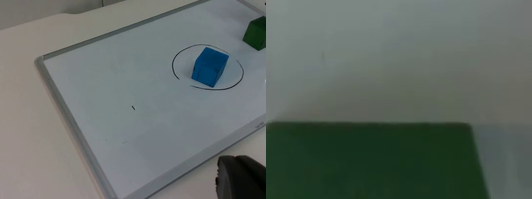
Prompt: Could you estimate how far the surface at (307, 162) is from the camera?
Options: 5.5 cm | 47.0 cm | 11.3 cm | 23.0 cm
Response: 11.3 cm

Prompt: Of the surface at (305, 146) and the surface at (305, 95), which lies nearer to the camera?
Options: the surface at (305, 95) | the surface at (305, 146)
Response: the surface at (305, 146)

Prompt: Please report the distance between the lens and the surface at (518, 173).
Options: 6.9 cm | 3.3 cm | 1.6 cm | 14.4 cm
Response: 14.4 cm

Prompt: What is the distance between the camera and the surface at (513, 171)?
Options: 28.7 cm | 14.4 cm | 57.4 cm
Response: 14.4 cm

Prompt: What's the depth to the surface at (494, 109)?
Options: 21.3 cm | 14.1 cm | 9.4 cm
Response: 14.1 cm

Prompt: Judging from the image, how far is the surface at (513, 171) from the surface at (305, 95)?
Options: 2.5 cm | 1.2 cm | 5.2 cm
Response: 5.2 cm

